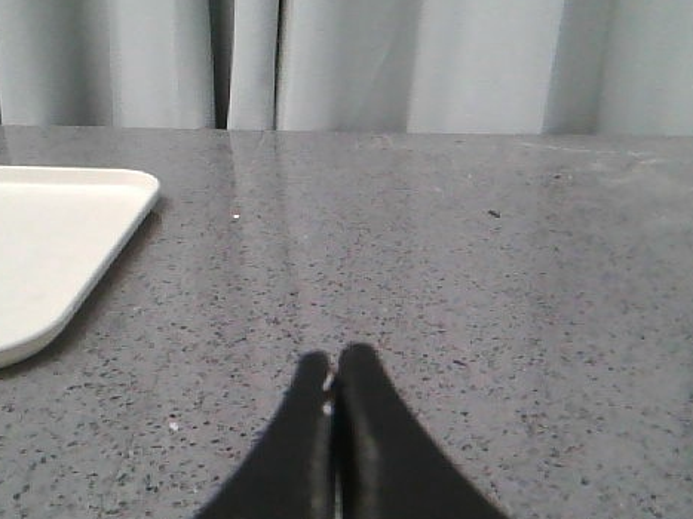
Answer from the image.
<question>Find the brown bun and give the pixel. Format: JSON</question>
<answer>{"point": null}</answer>
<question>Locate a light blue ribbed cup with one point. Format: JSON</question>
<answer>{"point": null}</answer>
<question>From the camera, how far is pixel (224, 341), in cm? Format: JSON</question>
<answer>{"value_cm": 31.9}</answer>
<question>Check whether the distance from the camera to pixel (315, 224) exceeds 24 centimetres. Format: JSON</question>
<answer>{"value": true}</answer>
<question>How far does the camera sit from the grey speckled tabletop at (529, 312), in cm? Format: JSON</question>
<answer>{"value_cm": 34.9}</answer>
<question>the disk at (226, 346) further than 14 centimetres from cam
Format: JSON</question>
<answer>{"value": null}</answer>
